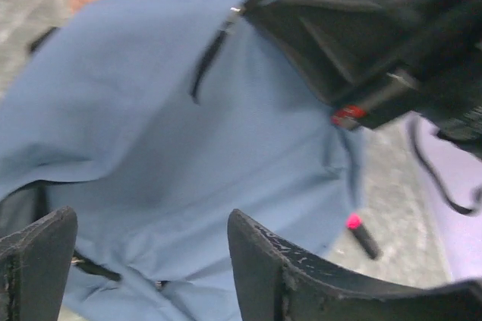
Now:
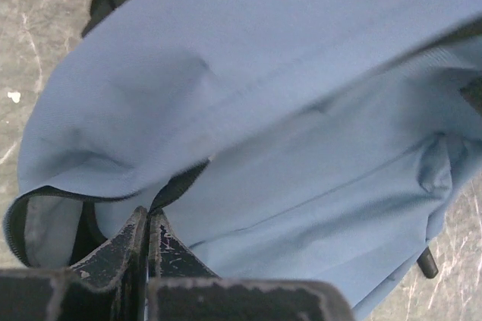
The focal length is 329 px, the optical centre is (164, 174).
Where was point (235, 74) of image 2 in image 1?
[118, 104]
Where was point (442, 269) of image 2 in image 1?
[386, 251]
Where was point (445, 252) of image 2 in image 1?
[387, 235]
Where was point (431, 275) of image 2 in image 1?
[377, 257]
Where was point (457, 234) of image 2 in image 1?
[396, 218]
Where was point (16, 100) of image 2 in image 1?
out of view
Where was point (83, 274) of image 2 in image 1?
on the gripper
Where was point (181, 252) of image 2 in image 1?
on the gripper
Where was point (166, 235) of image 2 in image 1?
on the gripper
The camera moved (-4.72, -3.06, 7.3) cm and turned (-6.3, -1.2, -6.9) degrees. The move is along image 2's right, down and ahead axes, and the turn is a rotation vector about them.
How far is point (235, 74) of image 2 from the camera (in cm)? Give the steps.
Match in image 1: (118, 104)
Lens distortion: small
Corrected for the turn = (118, 104) rotated by (6.3, 1.2, 6.9) degrees = (135, 61)
Disparity in x = 135 − 235 = -100 px
Pixels from centre = 135 − 164 = -29 px
Depth = (focal length × move right − pixels from centre × move ahead) ÷ disparity = (329 × (-4.72) − (-29) × 7.3) ÷ (-100) = (-1552.88 − (-211.7)) ÷ (-100) = -1341.18 ÷ (-100) = 13.4 cm
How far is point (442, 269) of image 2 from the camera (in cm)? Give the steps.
Match in image 1: (386, 251)
Lens distortion: small
Corrected for the turn = (386, 251) rotated by (6.3, 1.2, 6.9) degrees = (382, 241)
Disparity in x = 382 − 442 = -60 px
Pixels from centre = 382 − 164 = 218 px
Depth = (focal length × move right − pixels from centre × move ahead) ÷ disparity = (329 × (-4.72) − 218 × 7.3) ÷ (-60) = (-1552.88 − 1591.4) ÷ (-60) = -3144.28 ÷ (-60) = 52.4 cm
